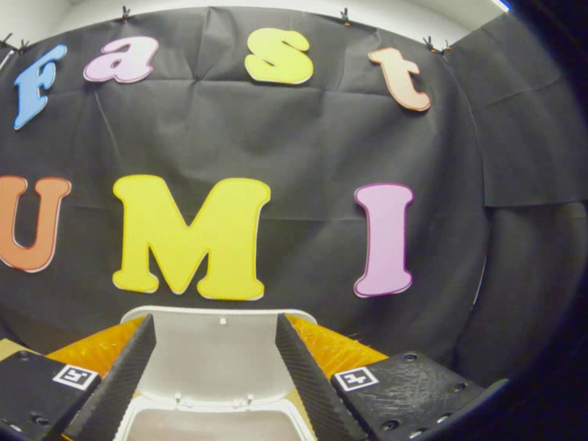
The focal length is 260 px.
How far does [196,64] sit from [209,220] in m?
0.472

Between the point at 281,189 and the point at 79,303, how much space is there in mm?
581

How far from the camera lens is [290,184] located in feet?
1.810

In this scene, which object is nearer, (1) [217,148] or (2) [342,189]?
(1) [217,148]

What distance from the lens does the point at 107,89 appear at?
0.431m

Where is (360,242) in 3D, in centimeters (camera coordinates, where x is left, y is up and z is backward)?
(-15.8, -5.7, -57.6)

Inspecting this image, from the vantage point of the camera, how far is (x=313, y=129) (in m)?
0.573

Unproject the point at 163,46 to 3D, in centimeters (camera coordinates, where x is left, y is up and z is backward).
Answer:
(32.5, 57.2, -47.7)

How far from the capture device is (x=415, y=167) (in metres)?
0.609

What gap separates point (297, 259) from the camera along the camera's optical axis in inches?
21.72

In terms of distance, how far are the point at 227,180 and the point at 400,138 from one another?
0.480 m

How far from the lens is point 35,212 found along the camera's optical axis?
366mm

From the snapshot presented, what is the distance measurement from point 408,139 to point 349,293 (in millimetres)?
475

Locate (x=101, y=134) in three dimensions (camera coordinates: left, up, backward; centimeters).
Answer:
(44.6, 23.9, -43.3)

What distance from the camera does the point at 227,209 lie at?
51.3 cm

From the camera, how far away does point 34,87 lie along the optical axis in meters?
0.332

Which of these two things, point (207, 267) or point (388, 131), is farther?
point (388, 131)

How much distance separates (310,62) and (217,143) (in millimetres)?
388

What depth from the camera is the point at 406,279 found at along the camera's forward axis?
589 millimetres

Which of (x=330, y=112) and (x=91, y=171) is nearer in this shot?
(x=91, y=171)

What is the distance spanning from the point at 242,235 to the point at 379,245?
324mm
